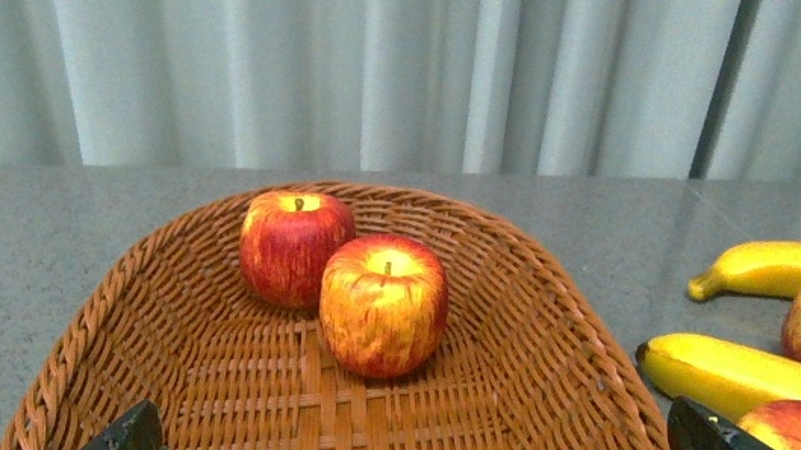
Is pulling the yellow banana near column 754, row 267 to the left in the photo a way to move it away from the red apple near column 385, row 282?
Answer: No
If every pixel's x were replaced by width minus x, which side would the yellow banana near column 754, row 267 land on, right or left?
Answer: Left
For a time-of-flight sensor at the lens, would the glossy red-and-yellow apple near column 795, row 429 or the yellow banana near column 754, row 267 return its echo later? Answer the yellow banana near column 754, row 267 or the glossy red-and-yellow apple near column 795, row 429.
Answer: The yellow banana
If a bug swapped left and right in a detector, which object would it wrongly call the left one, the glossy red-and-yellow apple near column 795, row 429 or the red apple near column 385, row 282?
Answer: The glossy red-and-yellow apple
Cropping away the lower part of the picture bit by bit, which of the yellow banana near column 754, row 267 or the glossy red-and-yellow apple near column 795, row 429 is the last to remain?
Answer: The yellow banana
